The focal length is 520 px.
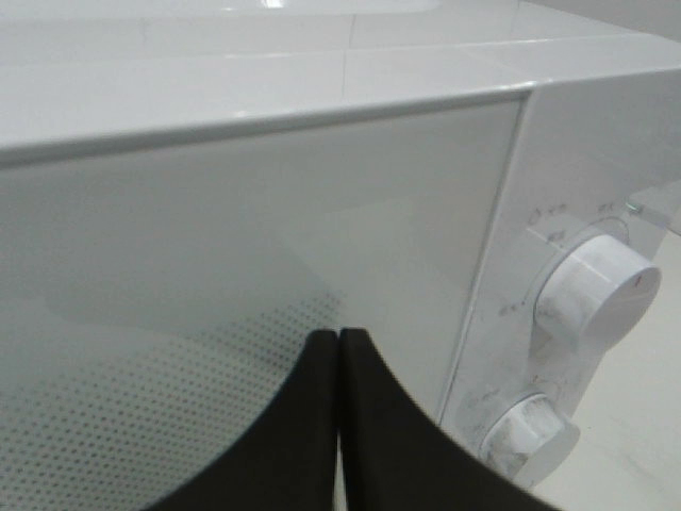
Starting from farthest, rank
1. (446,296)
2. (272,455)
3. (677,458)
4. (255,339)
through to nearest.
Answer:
(677,458), (446,296), (255,339), (272,455)

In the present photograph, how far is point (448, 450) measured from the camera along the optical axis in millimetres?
72

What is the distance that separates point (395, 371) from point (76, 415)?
0.269 feet

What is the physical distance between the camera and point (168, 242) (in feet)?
0.306

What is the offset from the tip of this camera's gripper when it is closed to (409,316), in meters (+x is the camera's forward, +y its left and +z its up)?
(0.020, -0.019, 0.009)

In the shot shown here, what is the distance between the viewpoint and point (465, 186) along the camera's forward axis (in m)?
0.127

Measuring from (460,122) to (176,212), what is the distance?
64 millimetres

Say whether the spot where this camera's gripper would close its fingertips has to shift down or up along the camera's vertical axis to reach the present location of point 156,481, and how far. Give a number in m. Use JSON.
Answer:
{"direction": "down", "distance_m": 0.024}

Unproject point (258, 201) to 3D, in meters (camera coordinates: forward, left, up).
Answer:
(0.099, 0.015, 0.006)

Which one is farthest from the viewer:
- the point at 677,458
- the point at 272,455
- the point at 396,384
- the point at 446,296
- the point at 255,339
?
the point at 677,458

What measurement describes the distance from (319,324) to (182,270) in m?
0.038

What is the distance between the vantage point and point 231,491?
62mm

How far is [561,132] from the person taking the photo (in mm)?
136

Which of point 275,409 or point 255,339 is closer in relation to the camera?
point 275,409

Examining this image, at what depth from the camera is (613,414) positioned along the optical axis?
0.342 metres

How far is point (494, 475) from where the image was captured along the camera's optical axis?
6.6 centimetres

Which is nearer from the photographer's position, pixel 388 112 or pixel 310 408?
pixel 310 408

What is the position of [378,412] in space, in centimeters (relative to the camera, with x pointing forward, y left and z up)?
(8.3, -0.6, -2.8)

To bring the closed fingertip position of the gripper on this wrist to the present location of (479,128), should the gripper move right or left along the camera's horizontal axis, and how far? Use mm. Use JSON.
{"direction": "right", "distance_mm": 32}

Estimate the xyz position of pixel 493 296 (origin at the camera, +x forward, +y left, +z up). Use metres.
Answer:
(0.160, -0.047, -0.019)

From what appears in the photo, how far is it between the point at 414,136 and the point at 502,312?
82mm

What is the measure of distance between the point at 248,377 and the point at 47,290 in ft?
0.156

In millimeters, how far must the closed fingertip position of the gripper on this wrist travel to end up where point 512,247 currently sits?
65

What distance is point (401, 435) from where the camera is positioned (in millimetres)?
76

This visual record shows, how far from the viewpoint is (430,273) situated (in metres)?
0.137

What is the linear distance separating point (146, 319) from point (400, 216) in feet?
0.191
